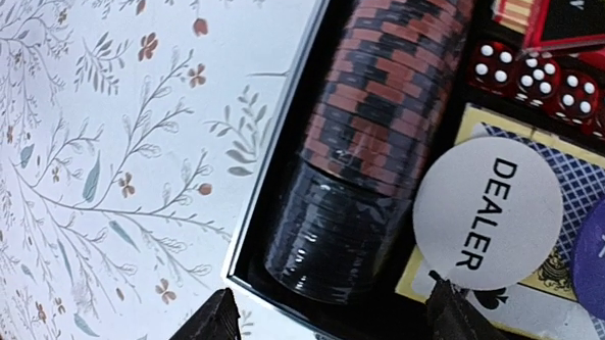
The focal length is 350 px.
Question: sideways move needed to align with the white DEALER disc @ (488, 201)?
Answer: I'd say 4.8 cm to the right.

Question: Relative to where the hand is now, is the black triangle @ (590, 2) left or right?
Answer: For the black triangle @ (590, 2), it's right.

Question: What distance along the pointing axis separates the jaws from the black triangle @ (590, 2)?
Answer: 4.2 cm from the fingertips.

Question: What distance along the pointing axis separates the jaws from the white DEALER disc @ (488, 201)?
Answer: 1.7 cm ahead.

